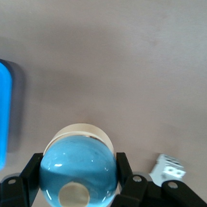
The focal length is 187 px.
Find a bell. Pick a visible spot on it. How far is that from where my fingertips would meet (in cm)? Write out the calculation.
Where the fingertips would meet: pixel (79, 160), depth ≈ 16.4 cm
Bell: pixel (78, 166), depth ≈ 12.1 cm
Forward = object depth - fingertip depth = 12.1 - 16.4 = -4.3 cm
Right of the fingertips ≈ 0.2 cm
Down from the fingertips ≈ -1.1 cm
Straight-line distance = √(forward² + right² + down²) = √((-4.3)² + 0.2² + (-1.1)²) = 4.4 cm
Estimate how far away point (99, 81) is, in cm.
36.6
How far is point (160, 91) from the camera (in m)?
0.358
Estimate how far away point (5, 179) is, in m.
0.113
